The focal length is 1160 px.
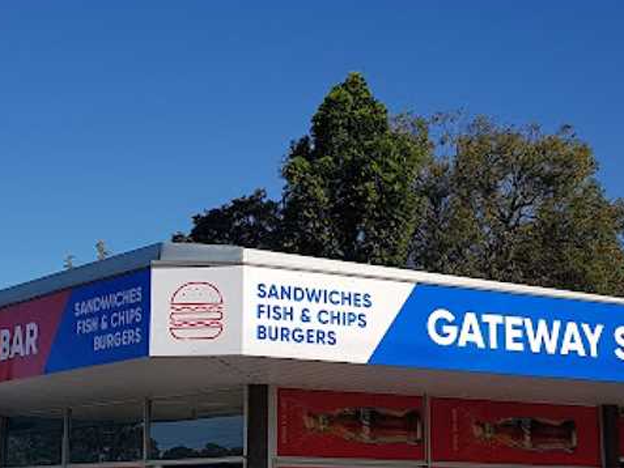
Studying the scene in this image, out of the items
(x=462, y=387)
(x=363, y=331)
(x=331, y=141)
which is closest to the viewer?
(x=363, y=331)

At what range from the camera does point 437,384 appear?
46.6 feet

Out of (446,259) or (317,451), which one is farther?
(446,259)

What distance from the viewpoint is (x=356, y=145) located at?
41.7 metres

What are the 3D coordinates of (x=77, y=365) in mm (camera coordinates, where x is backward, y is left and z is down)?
(-12550, 2570, 1443)

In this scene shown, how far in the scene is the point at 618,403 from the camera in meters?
16.7

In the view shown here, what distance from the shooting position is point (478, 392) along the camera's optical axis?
49.3ft

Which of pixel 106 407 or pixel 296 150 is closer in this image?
pixel 106 407

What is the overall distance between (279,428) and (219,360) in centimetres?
213

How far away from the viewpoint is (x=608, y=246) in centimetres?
4512

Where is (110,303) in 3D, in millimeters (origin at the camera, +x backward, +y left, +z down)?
(-12283, 2158, 750)

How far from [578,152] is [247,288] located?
3664 centimetres

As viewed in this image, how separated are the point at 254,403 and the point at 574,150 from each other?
114 ft

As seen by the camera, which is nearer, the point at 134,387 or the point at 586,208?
the point at 134,387

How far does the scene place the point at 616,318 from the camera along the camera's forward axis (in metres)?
14.3

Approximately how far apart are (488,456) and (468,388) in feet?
4.52

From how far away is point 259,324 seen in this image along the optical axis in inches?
460

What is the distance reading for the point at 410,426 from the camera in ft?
48.9

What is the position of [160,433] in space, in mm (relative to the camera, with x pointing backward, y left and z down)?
(-15009, 1988, 2615)

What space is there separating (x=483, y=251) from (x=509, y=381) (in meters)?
32.0

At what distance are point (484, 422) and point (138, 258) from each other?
19.1ft

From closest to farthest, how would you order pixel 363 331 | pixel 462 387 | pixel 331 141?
pixel 363 331 < pixel 462 387 < pixel 331 141

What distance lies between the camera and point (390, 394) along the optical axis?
1482cm
